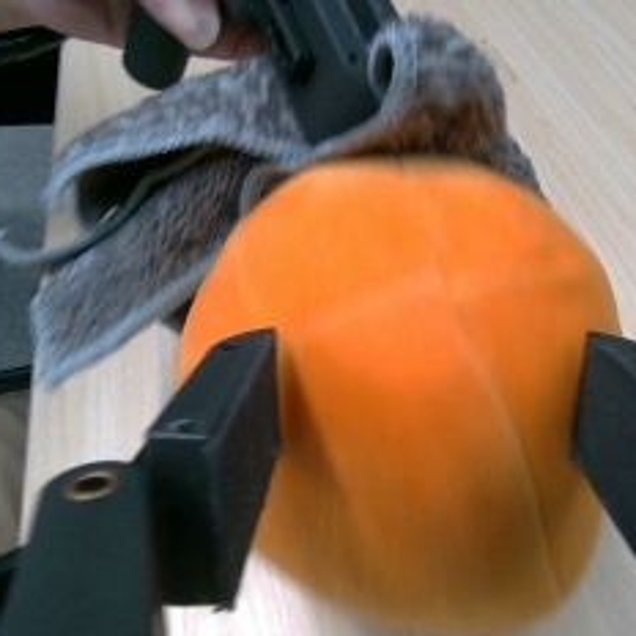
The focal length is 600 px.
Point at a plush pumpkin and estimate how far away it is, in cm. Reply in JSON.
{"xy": [420, 280], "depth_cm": 9.7}
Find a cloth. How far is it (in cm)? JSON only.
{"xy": [163, 176], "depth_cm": 15.6}
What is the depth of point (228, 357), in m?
0.089
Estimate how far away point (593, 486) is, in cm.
9.5
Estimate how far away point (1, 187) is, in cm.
139.8
